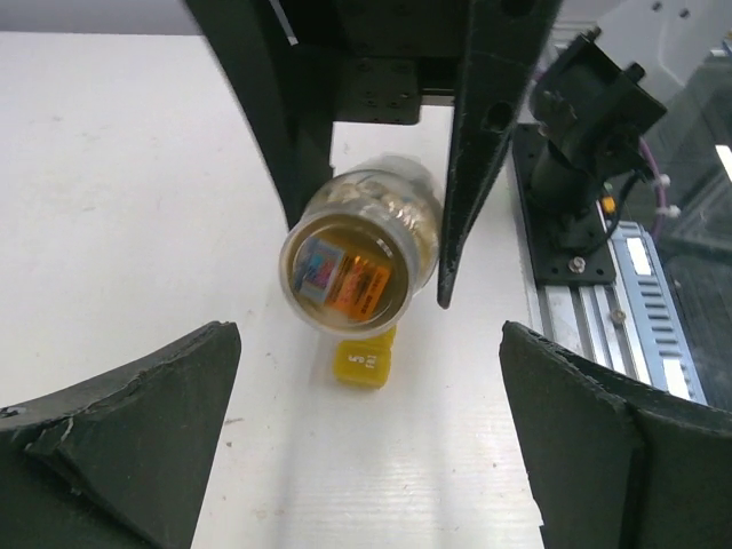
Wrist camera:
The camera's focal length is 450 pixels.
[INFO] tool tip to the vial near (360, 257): 1.3 inches
